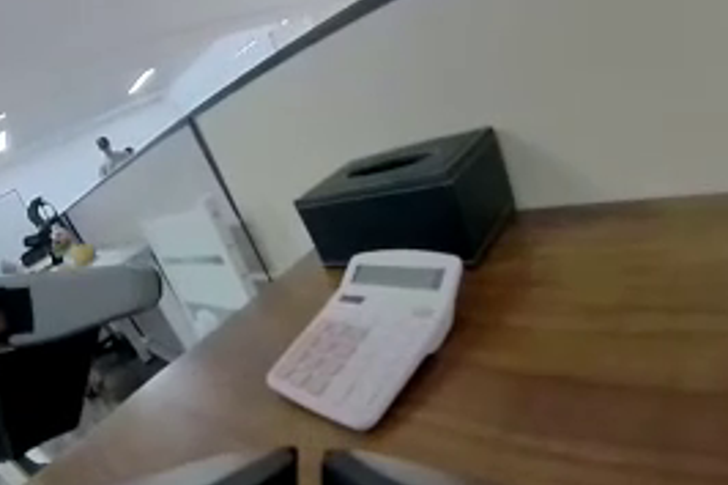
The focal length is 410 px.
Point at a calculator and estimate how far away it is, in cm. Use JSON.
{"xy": [368, 332], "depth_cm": 30.5}
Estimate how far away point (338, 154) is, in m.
0.562
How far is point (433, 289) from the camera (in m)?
0.299
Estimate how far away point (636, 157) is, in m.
0.314
